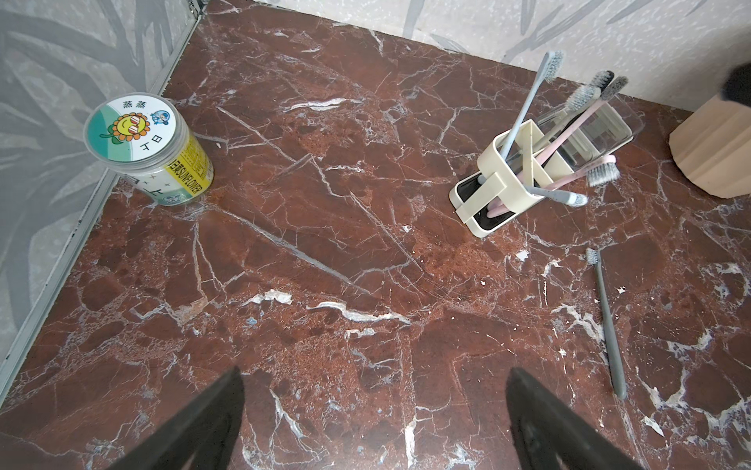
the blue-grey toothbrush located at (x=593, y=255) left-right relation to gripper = Right
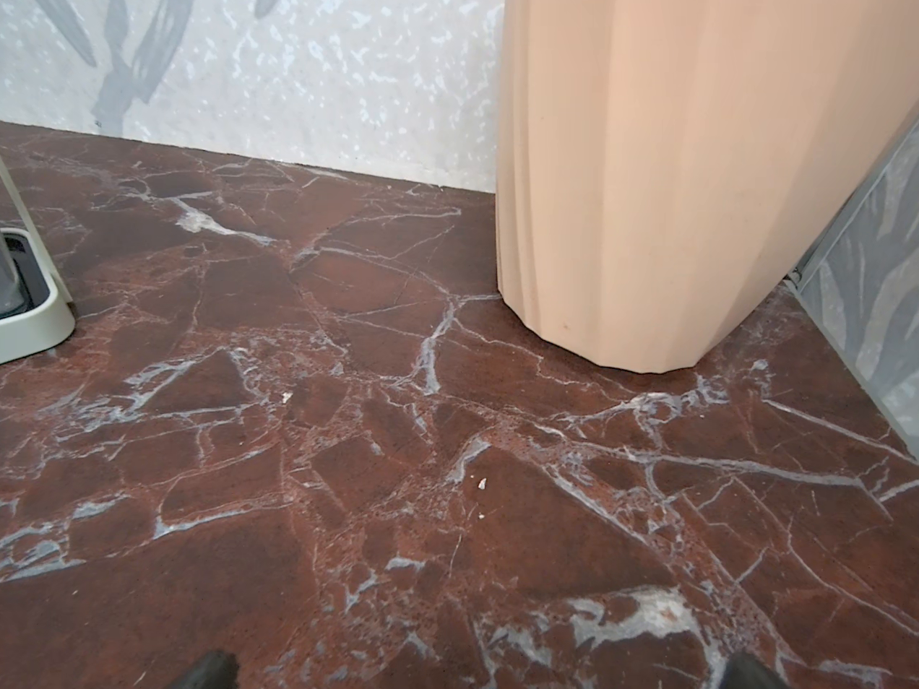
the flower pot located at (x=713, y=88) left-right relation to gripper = Right
